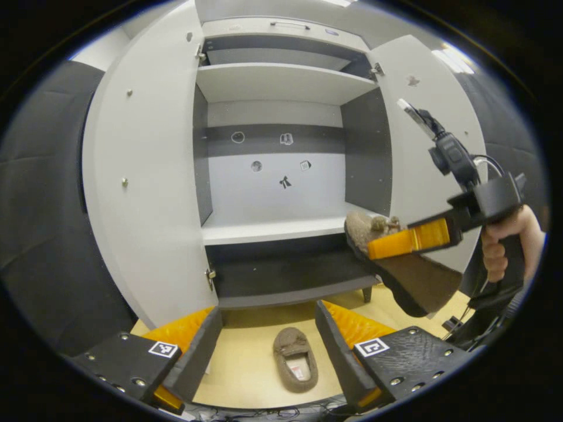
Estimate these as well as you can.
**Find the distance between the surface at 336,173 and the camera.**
Its depth is about 58.6 centimetres.

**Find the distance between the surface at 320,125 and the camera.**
Its depth is about 54.9 centimetres.

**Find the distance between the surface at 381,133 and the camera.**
Its depth is about 38.7 centimetres.

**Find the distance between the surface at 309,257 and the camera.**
Its depth is about 59.2 centimetres.

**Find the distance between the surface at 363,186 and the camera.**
Its depth is about 50.1 centimetres.

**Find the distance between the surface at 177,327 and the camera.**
Its depth is about 8.8 centimetres.

